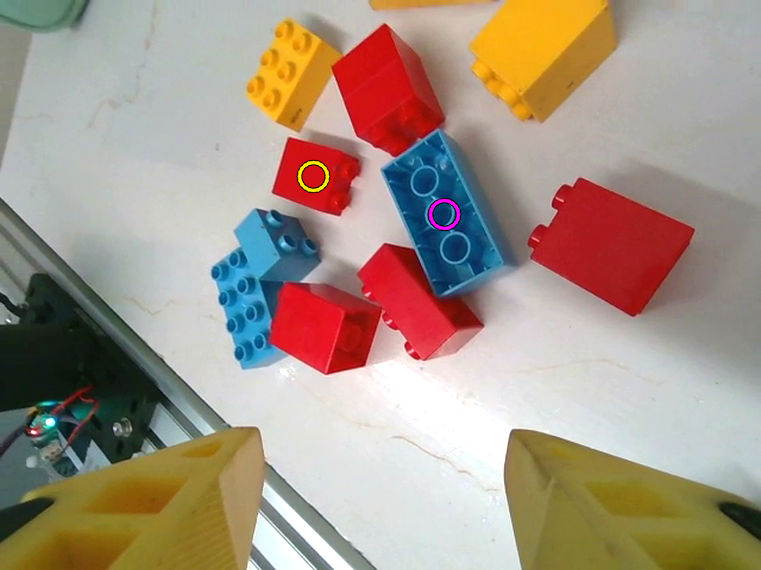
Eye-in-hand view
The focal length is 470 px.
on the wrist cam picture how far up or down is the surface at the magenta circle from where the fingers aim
Roughly 1.0 cm up.
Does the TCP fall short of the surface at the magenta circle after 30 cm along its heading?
no
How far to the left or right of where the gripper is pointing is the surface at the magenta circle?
About 2.6 cm to the right.
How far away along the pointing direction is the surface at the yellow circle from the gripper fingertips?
Around 16.7 cm forward.
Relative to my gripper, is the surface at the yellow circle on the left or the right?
It's left for the surface at the yellow circle.
